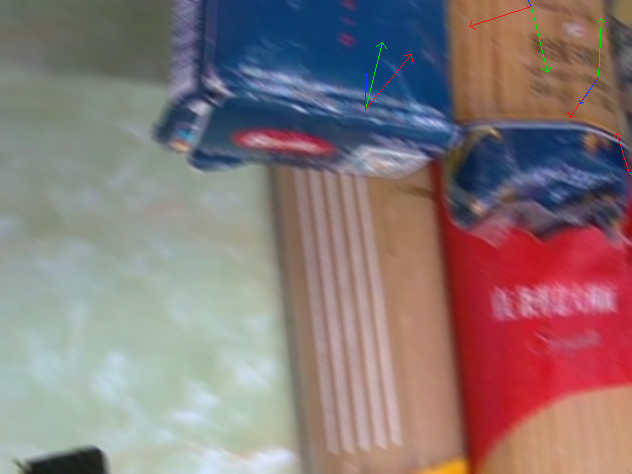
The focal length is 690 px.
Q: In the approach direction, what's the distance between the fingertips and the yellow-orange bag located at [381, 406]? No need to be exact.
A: 113 millimetres
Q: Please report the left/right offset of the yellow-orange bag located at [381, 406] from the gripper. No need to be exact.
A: 6 millimetres to the right
